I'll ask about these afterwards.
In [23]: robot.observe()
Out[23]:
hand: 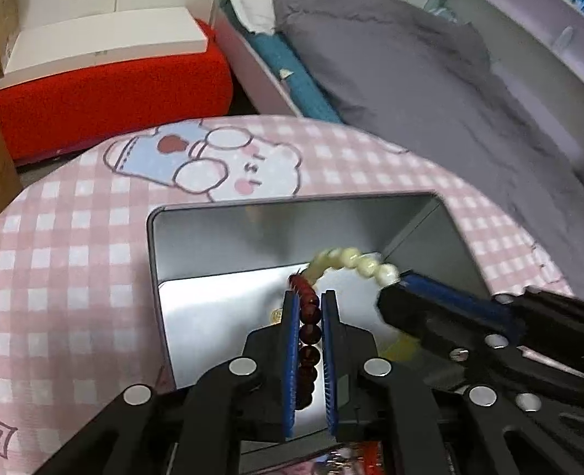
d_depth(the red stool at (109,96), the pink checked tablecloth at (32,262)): 677 mm
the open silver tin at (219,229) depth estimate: 138 mm
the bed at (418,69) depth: 906 mm
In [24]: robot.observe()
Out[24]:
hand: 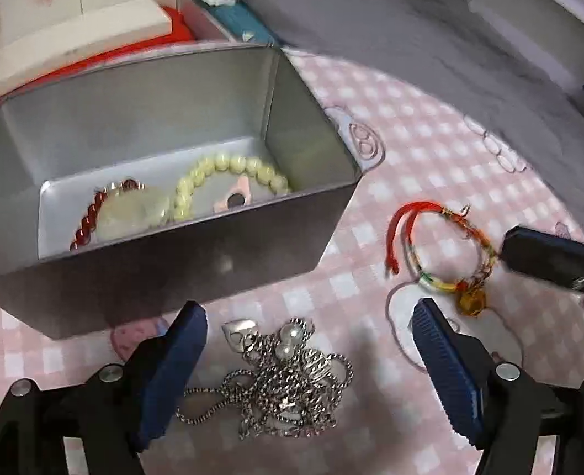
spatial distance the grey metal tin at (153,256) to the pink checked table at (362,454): 116 mm
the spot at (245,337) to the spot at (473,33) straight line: 1243 mm
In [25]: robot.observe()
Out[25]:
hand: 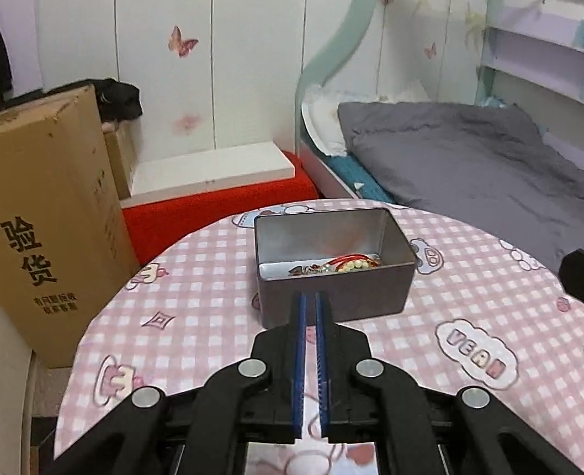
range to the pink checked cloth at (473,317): 313 mm
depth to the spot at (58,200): 670 mm
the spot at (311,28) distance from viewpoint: 1273 mm
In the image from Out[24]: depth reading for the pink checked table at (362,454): 123 mm
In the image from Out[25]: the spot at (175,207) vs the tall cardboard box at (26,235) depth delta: 490 mm
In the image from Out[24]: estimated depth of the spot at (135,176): 175 mm
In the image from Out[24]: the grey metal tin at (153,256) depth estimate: 99 mm
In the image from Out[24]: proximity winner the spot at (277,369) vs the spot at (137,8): the spot at (277,369)
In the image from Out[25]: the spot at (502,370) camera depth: 257 mm
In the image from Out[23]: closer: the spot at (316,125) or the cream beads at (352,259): the cream beads at (352,259)
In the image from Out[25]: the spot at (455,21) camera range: 1398 mm
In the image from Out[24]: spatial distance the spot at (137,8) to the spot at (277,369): 1246 mm
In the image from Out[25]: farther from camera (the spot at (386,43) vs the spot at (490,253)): the spot at (386,43)
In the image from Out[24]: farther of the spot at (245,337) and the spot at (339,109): the spot at (339,109)
